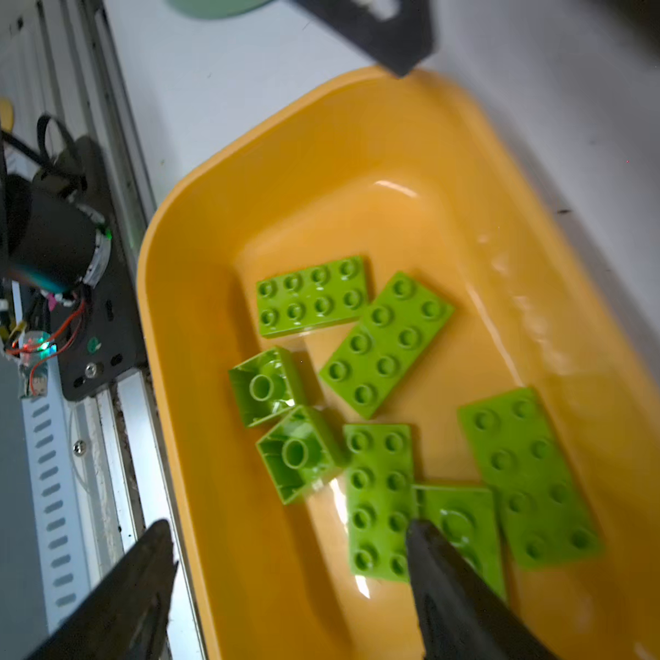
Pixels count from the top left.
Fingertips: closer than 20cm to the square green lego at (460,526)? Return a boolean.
true
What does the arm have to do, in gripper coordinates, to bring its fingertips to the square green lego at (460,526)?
right by 7.6cm, down by 5.3cm, forward by 4.4cm
